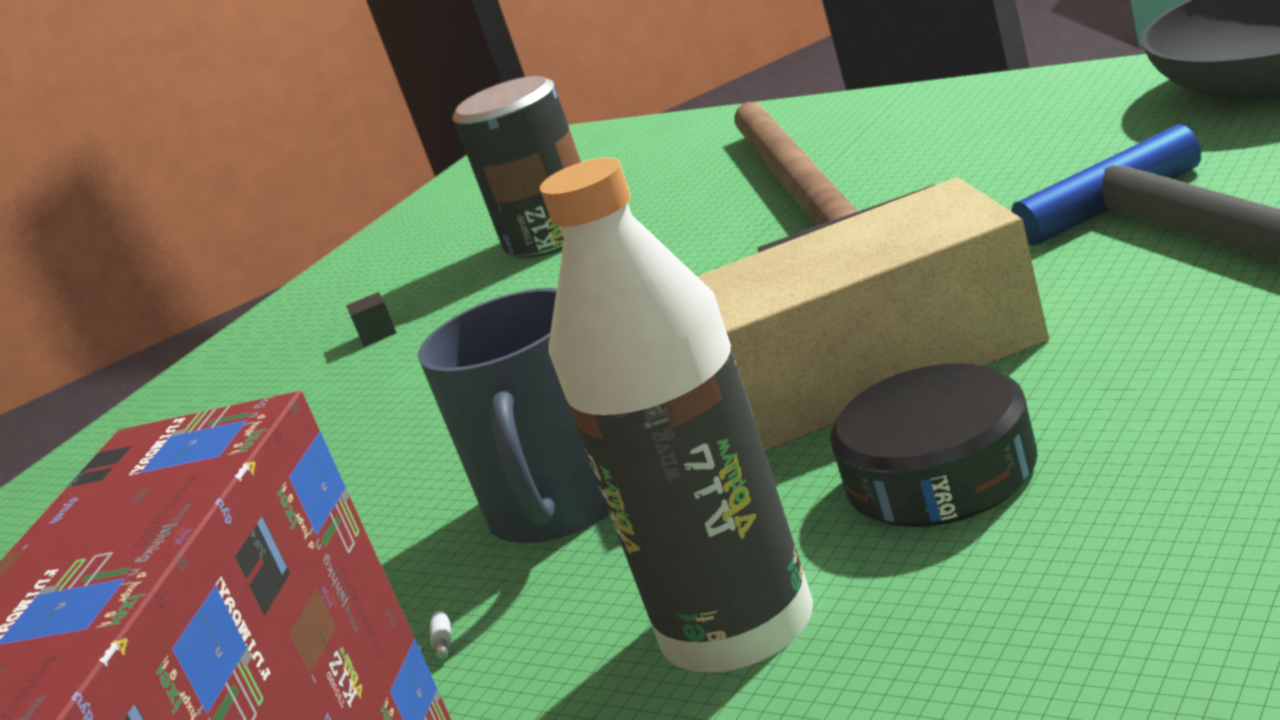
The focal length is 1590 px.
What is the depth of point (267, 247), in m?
3.706
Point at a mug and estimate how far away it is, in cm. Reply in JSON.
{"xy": [513, 417], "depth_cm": 70.3}
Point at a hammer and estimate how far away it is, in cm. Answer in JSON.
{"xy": [1153, 198], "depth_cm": 83.4}
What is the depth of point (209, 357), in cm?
114.1
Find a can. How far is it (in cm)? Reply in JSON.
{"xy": [517, 159], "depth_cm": 107.7}
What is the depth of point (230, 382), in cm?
108.2
